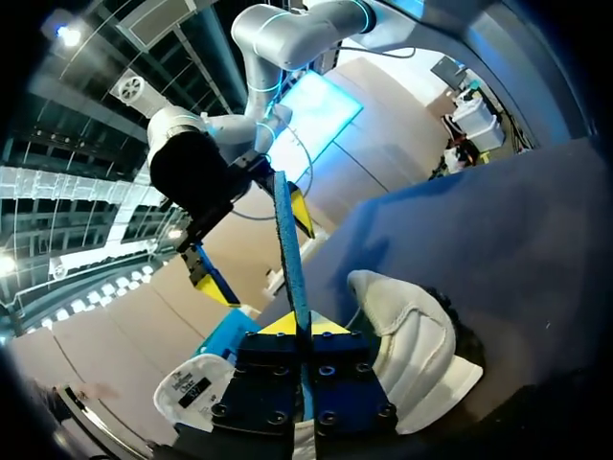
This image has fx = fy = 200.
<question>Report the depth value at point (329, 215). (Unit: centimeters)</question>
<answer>About 212.8 centimeters from the camera.</answer>
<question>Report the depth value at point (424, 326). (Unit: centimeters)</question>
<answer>About 8.9 centimeters from the camera.</answer>
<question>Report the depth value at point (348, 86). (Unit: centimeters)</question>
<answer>About 191.3 centimeters from the camera.</answer>
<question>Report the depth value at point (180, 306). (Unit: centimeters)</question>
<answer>About 200.8 centimeters from the camera.</answer>
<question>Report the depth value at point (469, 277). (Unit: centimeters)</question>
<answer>About 15.6 centimeters from the camera.</answer>
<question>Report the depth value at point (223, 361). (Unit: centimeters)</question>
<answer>About 12.8 centimeters from the camera.</answer>
